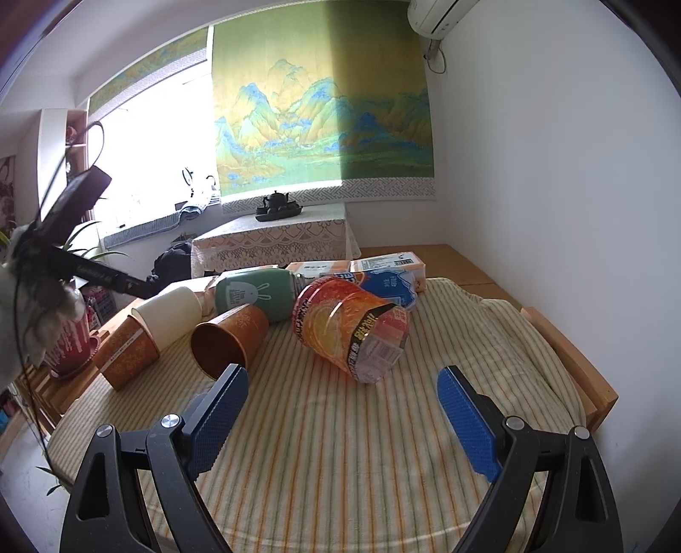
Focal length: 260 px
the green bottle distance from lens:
33.4 centimetres.
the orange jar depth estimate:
22.1 centimetres.
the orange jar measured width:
7.5 centimetres.
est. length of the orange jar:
12.3 centimetres.
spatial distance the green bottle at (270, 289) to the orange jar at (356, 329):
15.9 centimetres.
